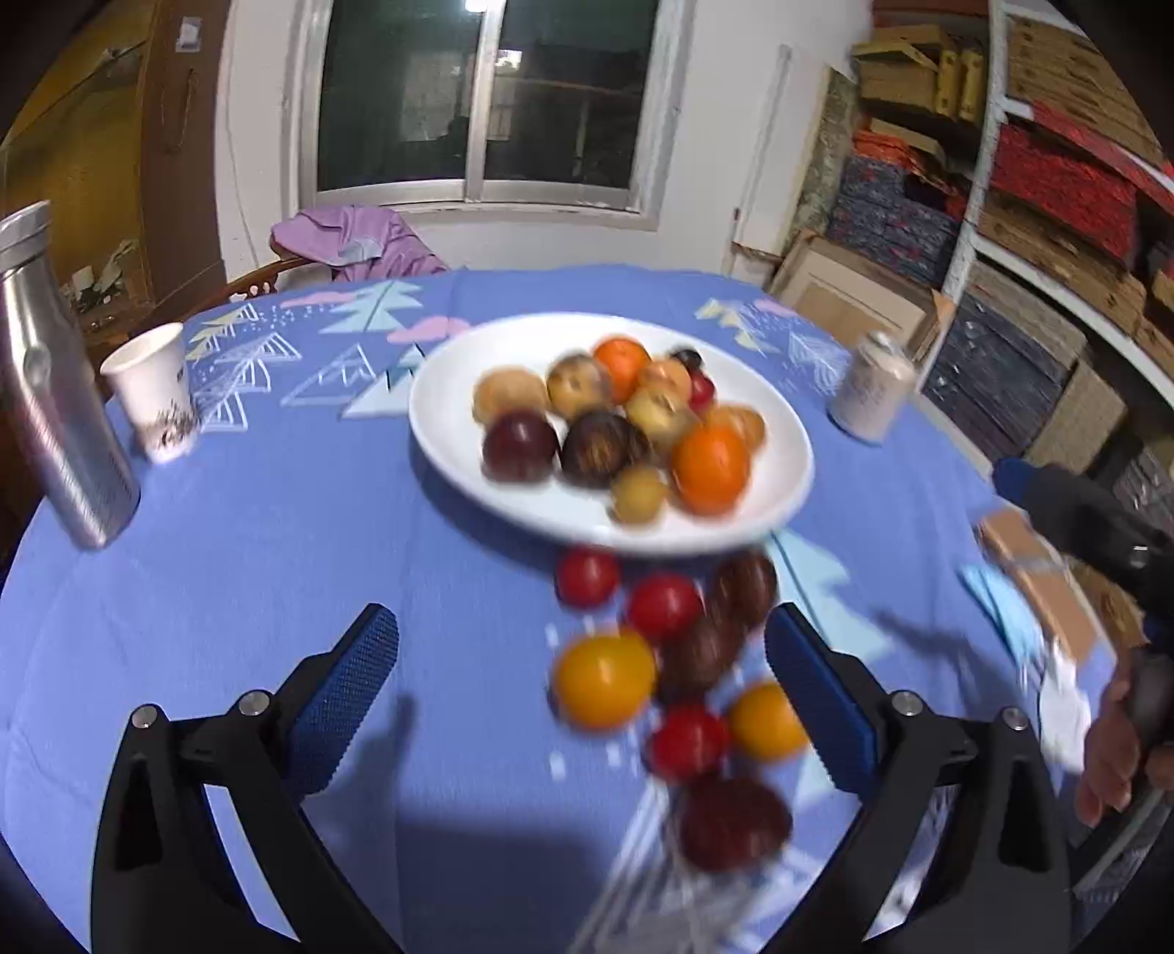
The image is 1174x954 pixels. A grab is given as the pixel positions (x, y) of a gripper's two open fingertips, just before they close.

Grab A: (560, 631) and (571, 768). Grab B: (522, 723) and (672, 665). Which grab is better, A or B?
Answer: A

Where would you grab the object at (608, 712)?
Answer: [[591, 623], [614, 774]]

